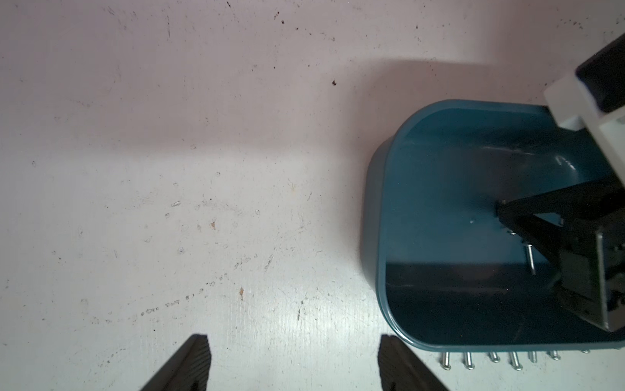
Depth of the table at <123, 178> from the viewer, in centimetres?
20.2
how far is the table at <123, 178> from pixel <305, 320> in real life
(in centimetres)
19.7
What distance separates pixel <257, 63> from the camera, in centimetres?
22.0
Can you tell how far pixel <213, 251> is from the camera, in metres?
0.218
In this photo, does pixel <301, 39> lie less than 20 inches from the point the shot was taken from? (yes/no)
yes
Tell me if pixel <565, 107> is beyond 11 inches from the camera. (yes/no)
no
